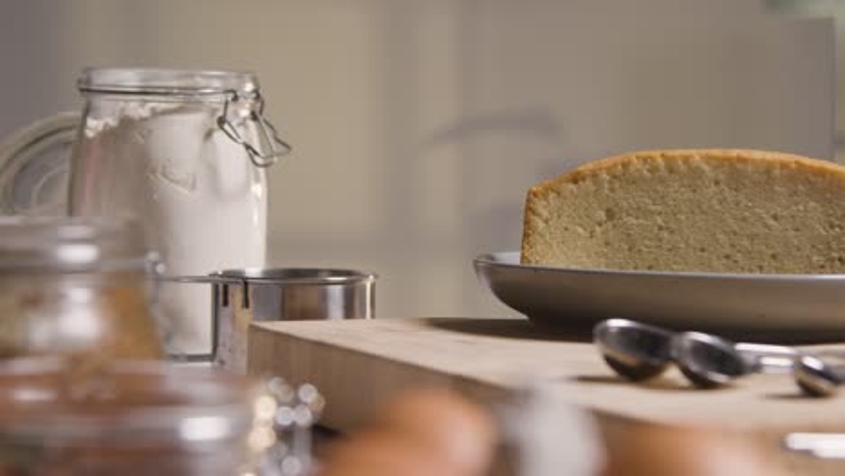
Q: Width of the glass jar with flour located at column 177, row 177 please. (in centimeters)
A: 12.8 centimeters.
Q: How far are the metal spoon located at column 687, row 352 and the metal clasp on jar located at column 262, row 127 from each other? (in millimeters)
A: 485 millimeters.
